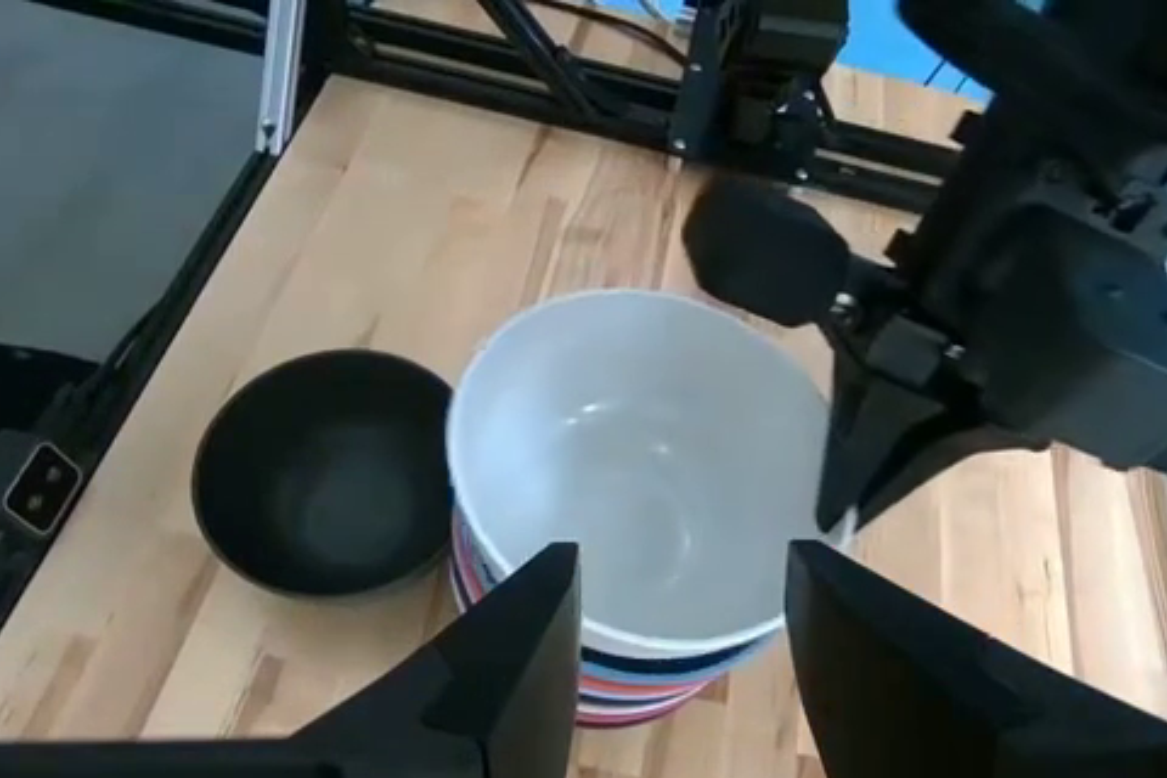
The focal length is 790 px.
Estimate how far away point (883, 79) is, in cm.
79.4
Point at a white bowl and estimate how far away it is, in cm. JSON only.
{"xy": [638, 424], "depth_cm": 33.9}
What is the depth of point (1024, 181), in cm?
22.6
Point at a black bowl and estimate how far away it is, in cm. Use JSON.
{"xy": [319, 470], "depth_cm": 47.9}
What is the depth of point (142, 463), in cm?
48.8
